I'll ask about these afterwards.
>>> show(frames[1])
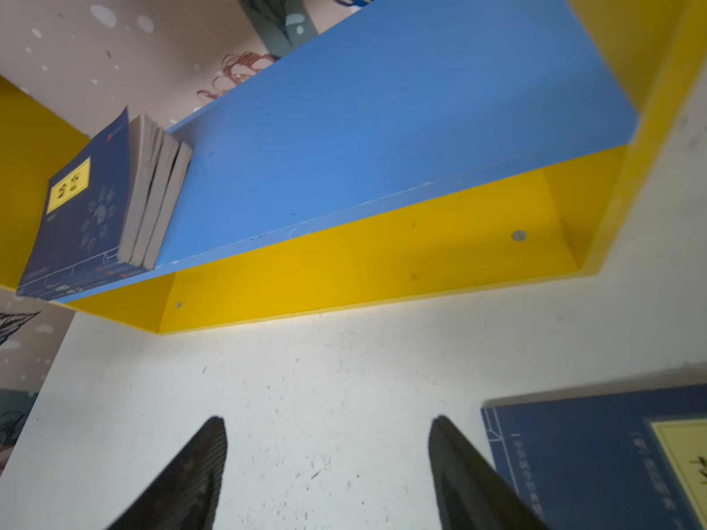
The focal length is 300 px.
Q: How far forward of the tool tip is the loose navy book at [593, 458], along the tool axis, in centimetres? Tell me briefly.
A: Looks like 4.5 cm.
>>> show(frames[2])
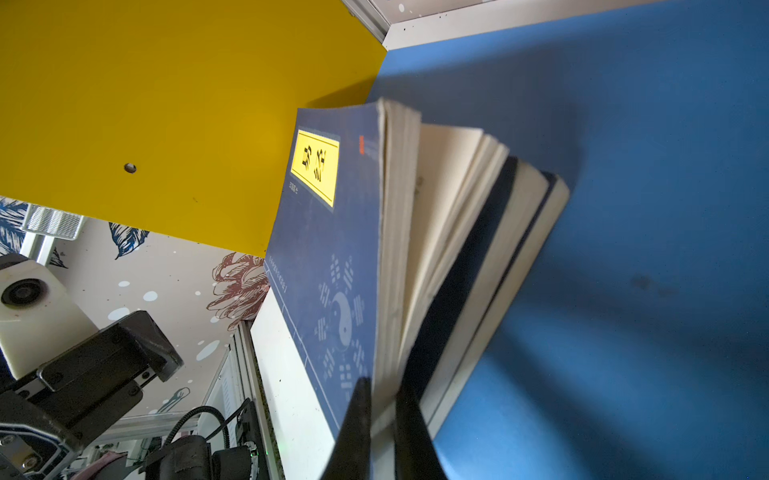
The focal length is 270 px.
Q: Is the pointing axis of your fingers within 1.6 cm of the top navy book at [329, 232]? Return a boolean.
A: False
